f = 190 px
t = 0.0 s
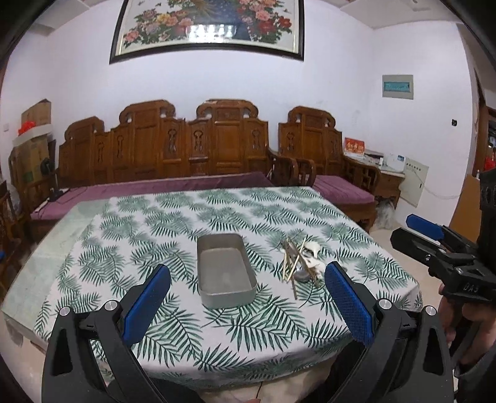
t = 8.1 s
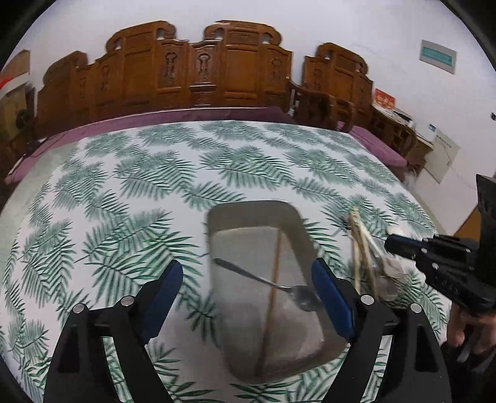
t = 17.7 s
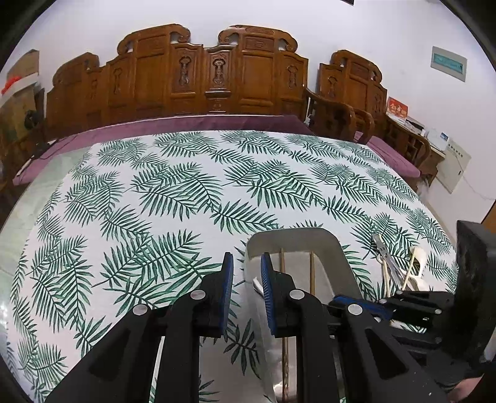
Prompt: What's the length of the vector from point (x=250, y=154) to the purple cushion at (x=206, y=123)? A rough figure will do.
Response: Approximately 62 centimetres.

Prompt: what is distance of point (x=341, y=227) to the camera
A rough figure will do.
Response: 32 centimetres.

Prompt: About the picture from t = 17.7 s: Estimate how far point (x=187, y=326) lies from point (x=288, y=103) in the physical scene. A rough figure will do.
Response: Looks like 134 centimetres.

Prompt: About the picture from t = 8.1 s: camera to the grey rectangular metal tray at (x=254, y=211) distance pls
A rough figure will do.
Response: The grey rectangular metal tray at (x=254, y=211) sits about 27 centimetres away.

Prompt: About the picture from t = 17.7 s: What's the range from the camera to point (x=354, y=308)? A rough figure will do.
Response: It's about 6 centimetres away.

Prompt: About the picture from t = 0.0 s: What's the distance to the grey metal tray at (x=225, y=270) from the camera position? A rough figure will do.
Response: That's 47 centimetres.

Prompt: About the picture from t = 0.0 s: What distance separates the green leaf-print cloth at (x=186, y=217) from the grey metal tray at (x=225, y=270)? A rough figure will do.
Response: Roughly 32 centimetres.

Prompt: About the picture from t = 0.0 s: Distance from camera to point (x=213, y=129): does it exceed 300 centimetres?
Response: No.

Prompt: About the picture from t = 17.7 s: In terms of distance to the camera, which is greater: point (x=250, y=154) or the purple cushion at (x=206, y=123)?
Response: The purple cushion at (x=206, y=123) is further away.

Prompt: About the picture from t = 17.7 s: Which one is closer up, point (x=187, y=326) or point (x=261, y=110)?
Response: Point (x=187, y=326), by the look of it.

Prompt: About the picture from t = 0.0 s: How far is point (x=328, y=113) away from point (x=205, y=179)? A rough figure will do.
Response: Roughly 134 centimetres in a straight line.

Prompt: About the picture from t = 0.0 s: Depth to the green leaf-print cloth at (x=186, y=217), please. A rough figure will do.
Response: 70 centimetres, roughly.

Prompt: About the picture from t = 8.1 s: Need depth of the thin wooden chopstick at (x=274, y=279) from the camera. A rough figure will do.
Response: It's roughly 23 centimetres from the lens.

